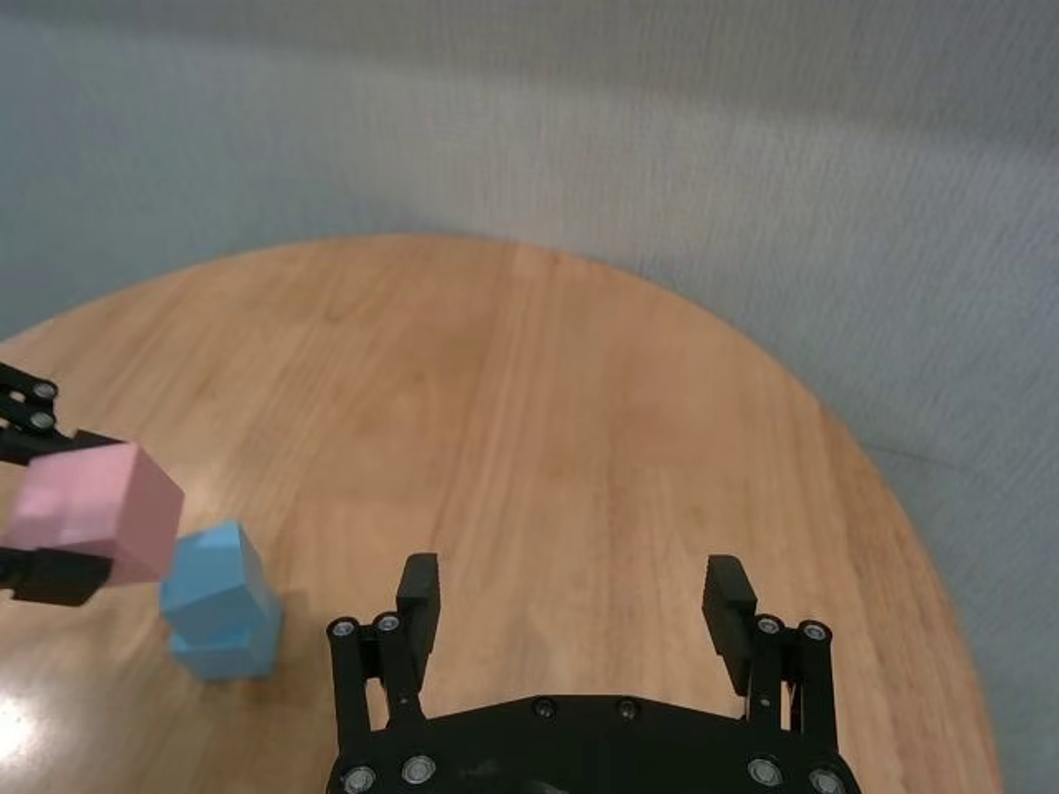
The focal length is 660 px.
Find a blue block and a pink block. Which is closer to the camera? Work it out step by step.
Blue block: at (215, 596), depth ≈ 23.5 cm
Pink block: at (105, 500), depth ≈ 17.8 cm
Depths: 17.8 < 23.5
Closer to the camera: pink block
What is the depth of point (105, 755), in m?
0.252
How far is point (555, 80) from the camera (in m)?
0.397
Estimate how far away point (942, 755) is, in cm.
23.9
